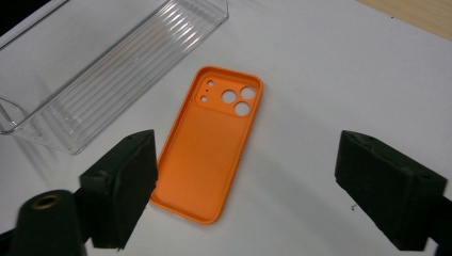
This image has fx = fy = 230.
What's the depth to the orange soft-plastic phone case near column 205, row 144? roughly 9.2 in
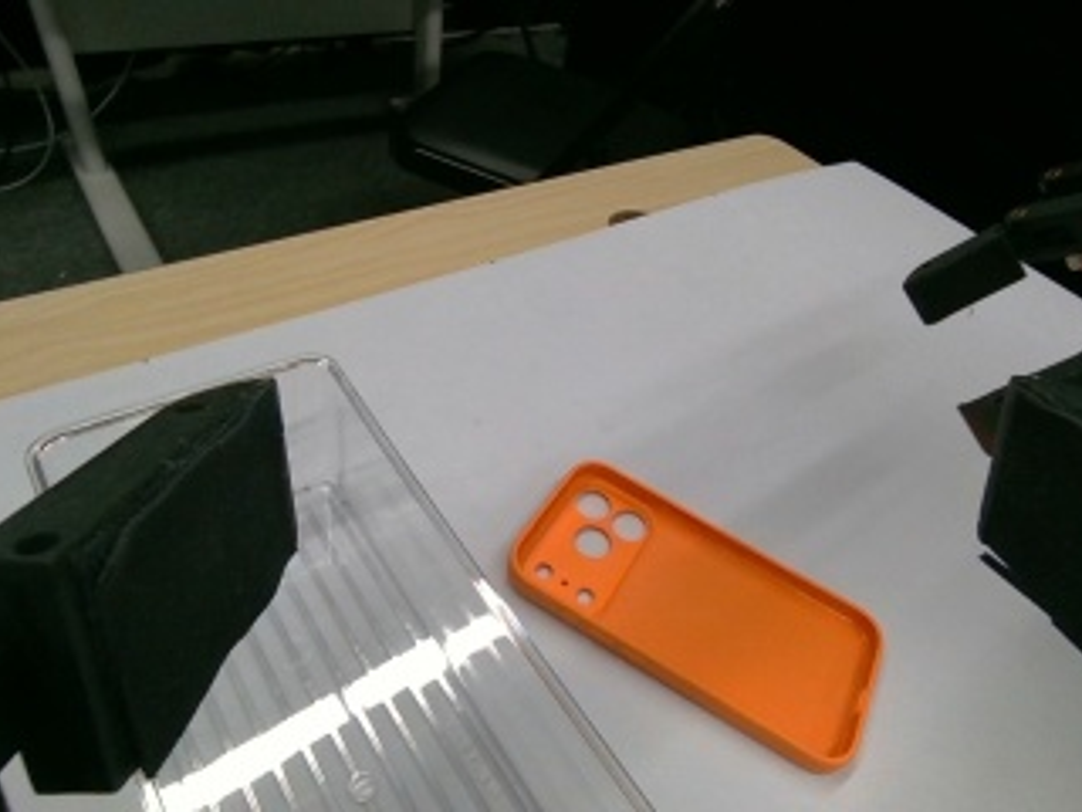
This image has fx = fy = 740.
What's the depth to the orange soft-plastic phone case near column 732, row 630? roughly 12.1 in
